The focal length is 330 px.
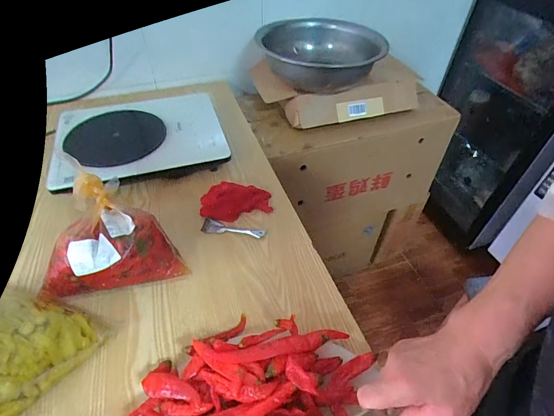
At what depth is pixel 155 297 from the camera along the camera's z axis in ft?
1.712

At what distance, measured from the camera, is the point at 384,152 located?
3.133 feet

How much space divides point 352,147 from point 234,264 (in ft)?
1.642

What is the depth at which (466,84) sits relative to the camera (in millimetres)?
1504

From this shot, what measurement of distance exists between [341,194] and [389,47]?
446mm

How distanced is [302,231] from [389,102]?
0.698m

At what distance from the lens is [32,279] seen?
21.03 inches

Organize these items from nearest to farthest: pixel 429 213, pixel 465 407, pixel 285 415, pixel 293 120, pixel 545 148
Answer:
pixel 465 407, pixel 285 415, pixel 293 120, pixel 545 148, pixel 429 213

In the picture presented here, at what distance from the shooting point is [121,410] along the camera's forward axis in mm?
412

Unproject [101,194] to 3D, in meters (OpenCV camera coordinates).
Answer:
(-0.277, -0.021, 0.526)

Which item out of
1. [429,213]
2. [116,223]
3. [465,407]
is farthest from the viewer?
[429,213]

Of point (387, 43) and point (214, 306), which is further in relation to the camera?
point (387, 43)

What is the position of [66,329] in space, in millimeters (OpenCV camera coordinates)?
(-272, 157, 431)

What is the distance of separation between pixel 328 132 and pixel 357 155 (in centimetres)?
10.6

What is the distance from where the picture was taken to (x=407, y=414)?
326mm

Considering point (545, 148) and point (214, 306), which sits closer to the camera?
point (214, 306)

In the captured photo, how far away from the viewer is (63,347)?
418 mm

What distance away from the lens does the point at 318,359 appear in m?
0.431

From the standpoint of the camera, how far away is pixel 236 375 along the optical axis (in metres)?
0.384

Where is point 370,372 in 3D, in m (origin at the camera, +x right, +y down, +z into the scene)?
(0.122, 0.213, 0.433)

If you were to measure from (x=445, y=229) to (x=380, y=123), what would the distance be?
752 mm

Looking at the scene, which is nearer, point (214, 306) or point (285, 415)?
point (285, 415)

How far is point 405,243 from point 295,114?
33.17 inches
